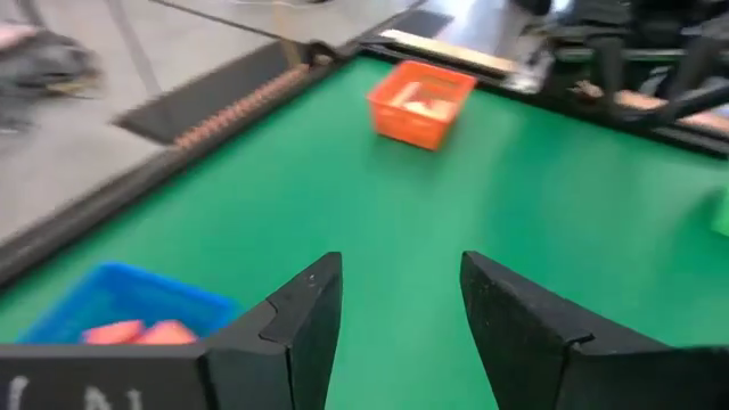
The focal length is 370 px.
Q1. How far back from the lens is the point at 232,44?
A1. Approximately 269.5 cm

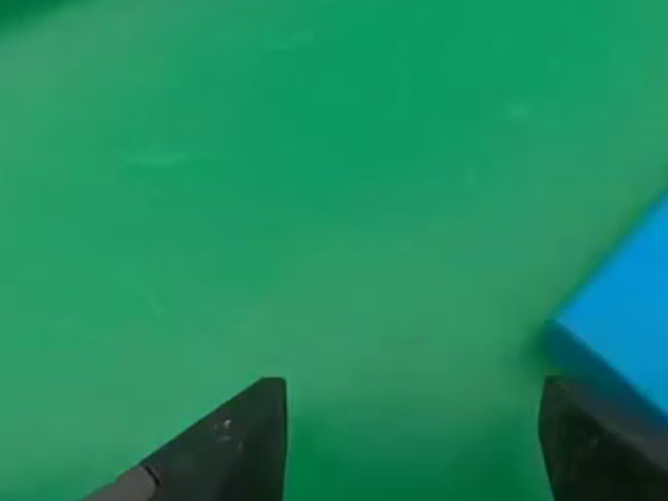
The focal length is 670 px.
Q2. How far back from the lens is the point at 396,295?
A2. Approximately 13.0 cm

